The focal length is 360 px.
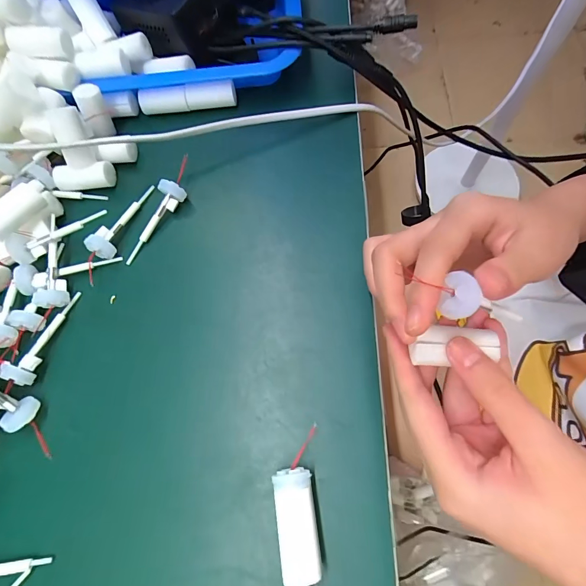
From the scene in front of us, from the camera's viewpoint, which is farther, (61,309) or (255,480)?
(61,309)

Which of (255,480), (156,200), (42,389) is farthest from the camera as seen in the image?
(156,200)

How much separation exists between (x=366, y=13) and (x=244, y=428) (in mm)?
1696

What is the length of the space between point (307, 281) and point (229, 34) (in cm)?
22.9

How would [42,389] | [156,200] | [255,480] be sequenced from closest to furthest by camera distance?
1. [255,480]
2. [42,389]
3. [156,200]

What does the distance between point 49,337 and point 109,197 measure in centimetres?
11.4

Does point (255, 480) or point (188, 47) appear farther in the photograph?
point (188, 47)

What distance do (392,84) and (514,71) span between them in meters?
1.67

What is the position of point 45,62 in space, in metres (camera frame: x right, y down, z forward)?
(-0.185, -0.173, 0.263)

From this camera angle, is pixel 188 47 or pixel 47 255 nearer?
pixel 47 255

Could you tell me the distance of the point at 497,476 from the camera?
0.15 m

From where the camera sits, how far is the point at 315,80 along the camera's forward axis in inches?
12.10

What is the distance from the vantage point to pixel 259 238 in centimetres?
27.0

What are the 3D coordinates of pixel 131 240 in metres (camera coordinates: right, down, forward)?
(-0.121, -0.040, 0.270)

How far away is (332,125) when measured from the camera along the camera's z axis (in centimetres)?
29.5

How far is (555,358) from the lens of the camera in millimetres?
318

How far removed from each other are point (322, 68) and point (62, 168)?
22.6cm

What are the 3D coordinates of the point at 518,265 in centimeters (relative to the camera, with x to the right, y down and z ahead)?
(10.6, -1.3, 16.6)

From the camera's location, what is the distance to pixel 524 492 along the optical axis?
0.475ft

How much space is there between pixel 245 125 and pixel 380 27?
0.416 ft

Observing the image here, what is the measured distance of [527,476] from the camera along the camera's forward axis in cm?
14.7

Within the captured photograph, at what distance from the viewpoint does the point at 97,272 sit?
262mm

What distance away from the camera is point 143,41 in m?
0.29
